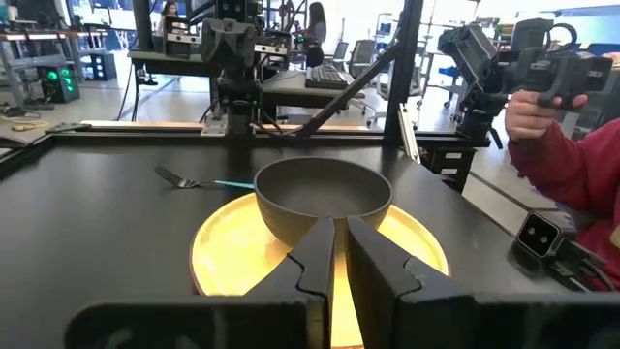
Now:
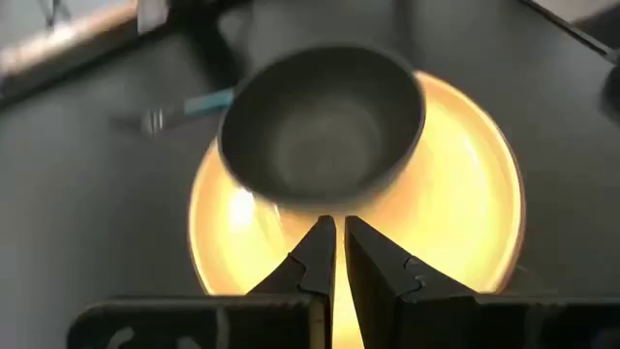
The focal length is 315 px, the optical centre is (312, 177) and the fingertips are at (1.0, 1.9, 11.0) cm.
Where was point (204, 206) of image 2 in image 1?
[206, 238]
